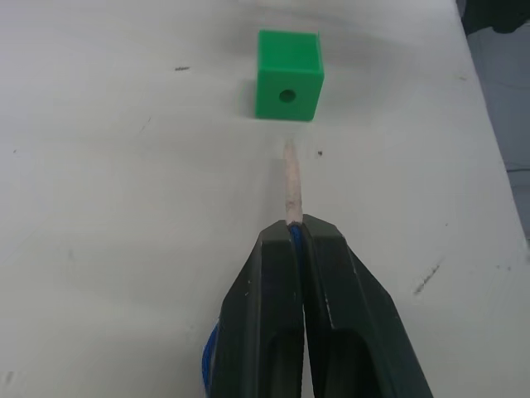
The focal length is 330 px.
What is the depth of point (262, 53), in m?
0.138
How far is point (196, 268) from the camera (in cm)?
11.8
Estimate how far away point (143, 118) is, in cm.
15.7
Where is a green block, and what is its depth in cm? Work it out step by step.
Position in the image: (287, 75)
Endpoints: (288, 119), (292, 32)
Size in the image = √((292 − 288)² + (119 − 32)²) = 87 px
Physical size ≈ 3.8 cm
Depth = focal length × physical size ÷ size in the image = 330 × 3.8 ÷ 87 = 14.4 cm
